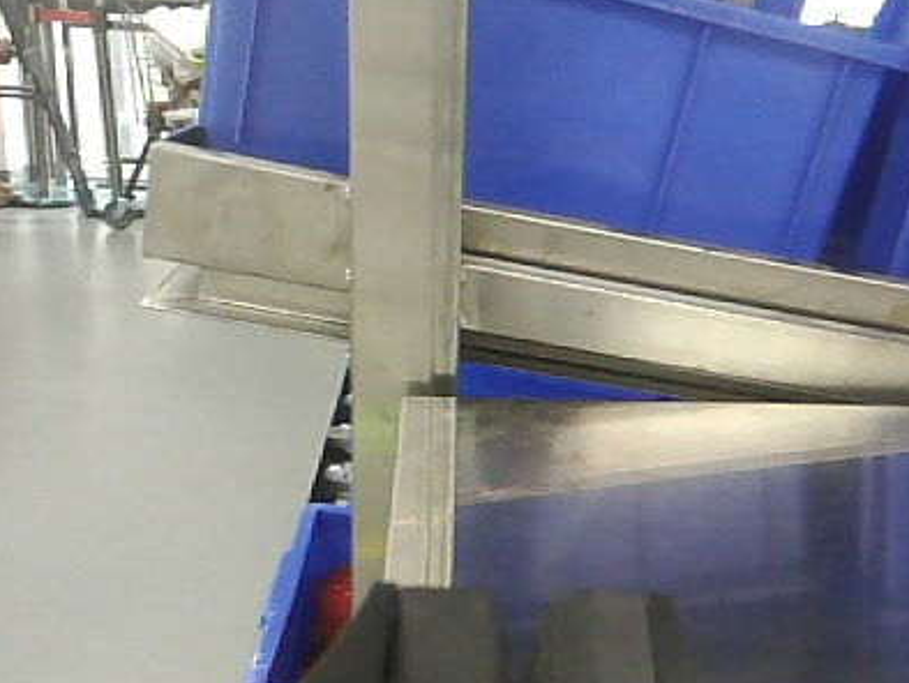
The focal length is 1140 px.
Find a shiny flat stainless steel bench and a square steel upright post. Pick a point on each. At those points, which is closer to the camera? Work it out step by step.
Shiny flat stainless steel bench: pixel (813, 610), depth ≈ 41.2 cm
Square steel upright post: pixel (409, 146), depth ≈ 60.7 cm
Depths: 41.2 < 60.7
Answer: shiny flat stainless steel bench
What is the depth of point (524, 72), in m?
0.716
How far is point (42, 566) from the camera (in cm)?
176.6
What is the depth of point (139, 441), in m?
2.270
